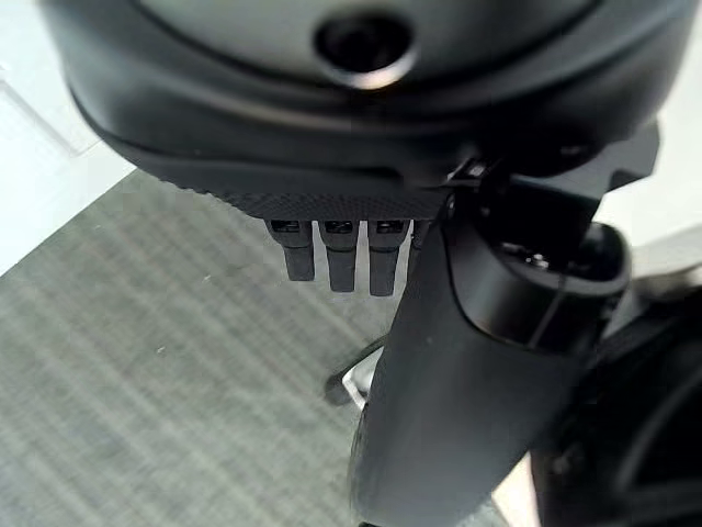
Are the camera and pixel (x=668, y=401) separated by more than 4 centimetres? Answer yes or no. Yes.
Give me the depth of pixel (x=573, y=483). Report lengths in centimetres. 7.4 centimetres.
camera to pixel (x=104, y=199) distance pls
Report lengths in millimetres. 559 millimetres.
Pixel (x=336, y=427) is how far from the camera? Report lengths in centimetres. 55.5 centimetres.
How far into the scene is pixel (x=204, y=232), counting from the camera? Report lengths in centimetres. 57.5 centimetres.
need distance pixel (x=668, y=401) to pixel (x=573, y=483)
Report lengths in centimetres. 2.8 centimetres.
